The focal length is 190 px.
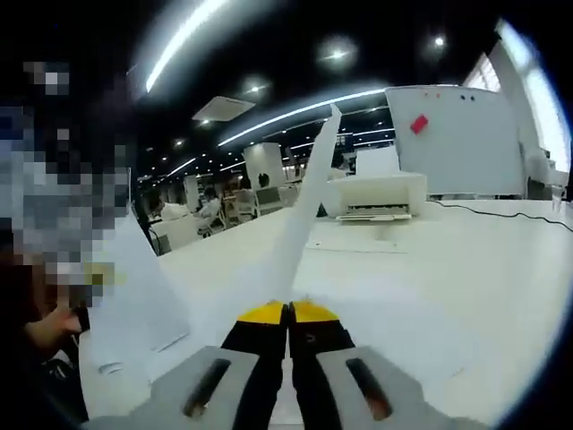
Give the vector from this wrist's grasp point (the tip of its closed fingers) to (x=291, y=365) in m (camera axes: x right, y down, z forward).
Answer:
(-0.007, 0.097, 0.024)

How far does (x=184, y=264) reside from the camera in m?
0.478

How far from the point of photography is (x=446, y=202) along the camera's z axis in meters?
0.625

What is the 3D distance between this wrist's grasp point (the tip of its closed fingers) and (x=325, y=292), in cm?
16.8

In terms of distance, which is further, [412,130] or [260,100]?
[260,100]

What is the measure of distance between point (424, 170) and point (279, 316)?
3.230ft

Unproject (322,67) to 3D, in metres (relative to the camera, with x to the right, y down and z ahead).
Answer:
(0.546, -2.314, 2.198)

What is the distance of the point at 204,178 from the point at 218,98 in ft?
8.360

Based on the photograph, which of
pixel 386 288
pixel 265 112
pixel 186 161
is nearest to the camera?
pixel 386 288

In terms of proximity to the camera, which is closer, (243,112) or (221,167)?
(243,112)

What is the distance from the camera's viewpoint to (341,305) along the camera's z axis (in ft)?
0.778

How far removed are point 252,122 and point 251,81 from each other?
162.3 centimetres

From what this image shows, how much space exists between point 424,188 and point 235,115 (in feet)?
11.800

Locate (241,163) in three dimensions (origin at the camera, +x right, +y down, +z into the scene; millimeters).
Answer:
(-1207, -1415, 4709)

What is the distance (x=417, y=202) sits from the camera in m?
0.543

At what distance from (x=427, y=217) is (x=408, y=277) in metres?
0.391

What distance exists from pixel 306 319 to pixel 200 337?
20.4 centimetres

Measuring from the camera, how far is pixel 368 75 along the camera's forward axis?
2369 millimetres

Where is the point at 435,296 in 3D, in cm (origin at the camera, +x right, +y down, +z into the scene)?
(20.8, 11.1, 18.7)

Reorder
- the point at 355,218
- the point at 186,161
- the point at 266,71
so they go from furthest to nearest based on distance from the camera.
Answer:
the point at 186,161, the point at 266,71, the point at 355,218

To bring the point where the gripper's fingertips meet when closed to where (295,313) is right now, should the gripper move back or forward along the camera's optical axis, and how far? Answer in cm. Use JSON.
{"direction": "back", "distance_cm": 3.7}

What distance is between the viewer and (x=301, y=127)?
472.4 centimetres

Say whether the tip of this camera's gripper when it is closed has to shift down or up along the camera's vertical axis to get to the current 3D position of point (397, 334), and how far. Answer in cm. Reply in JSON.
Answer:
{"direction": "down", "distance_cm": 7.6}

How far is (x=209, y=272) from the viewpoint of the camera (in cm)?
41.1

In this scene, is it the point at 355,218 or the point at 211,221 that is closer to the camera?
the point at 355,218

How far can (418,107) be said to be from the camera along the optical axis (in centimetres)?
65.7

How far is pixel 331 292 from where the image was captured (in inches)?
10.74
